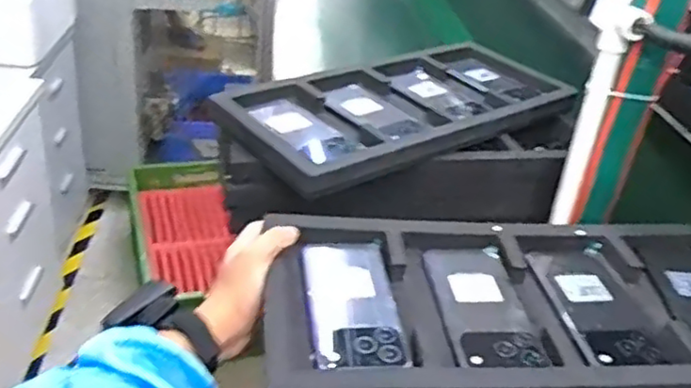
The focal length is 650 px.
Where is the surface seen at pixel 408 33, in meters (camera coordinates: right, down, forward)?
(0.217, -0.557, 2.261)

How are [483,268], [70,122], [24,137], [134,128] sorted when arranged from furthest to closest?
[134,128] > [70,122] > [24,137] > [483,268]

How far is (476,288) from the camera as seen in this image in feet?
1.932

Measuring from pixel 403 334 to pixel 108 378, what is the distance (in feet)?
0.738

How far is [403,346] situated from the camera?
0.519 m

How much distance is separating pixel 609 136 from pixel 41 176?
1.271 m

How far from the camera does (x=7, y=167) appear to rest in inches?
54.07

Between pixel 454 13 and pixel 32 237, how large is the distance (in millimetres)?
1465

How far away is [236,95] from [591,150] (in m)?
0.420

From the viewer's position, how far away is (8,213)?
1402 millimetres

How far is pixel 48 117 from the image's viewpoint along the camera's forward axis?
1.820m

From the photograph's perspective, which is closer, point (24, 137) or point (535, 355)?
point (535, 355)

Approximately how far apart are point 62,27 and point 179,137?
24.03 inches

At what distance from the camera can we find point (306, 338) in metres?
0.521

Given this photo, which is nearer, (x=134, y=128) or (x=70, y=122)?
(x=70, y=122)

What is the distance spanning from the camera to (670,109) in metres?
1.178

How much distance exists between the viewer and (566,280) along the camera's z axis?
60.5cm

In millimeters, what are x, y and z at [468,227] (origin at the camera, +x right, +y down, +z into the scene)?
(121, 33, 645)

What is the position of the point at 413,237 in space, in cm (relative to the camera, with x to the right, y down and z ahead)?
(6.6, 4.2, 63.3)

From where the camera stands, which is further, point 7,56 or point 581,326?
point 7,56

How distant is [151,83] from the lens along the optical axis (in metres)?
2.164

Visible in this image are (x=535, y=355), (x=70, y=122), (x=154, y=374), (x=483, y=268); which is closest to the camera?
(x=154, y=374)

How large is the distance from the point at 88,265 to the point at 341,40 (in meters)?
1.204
